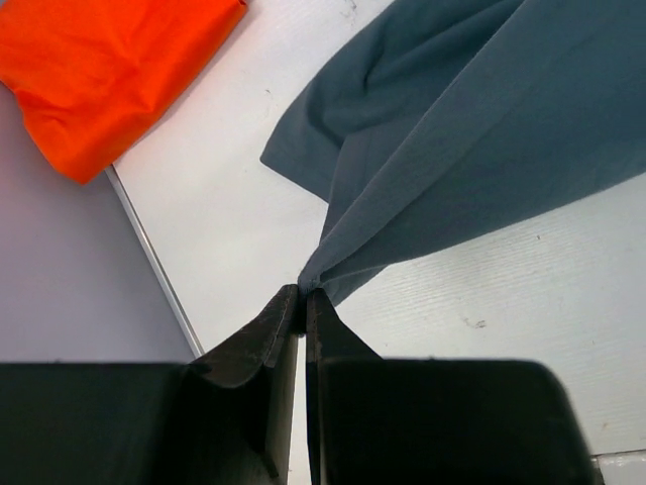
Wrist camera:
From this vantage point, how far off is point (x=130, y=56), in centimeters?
35.1 cm.

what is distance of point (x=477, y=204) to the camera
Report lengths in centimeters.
24.4 cm.

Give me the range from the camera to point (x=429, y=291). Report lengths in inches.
13.3 in.

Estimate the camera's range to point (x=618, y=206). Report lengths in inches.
11.0 in.

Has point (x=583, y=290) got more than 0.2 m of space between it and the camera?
Yes.

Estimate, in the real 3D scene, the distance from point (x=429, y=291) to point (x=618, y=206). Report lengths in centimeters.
14.9 cm.

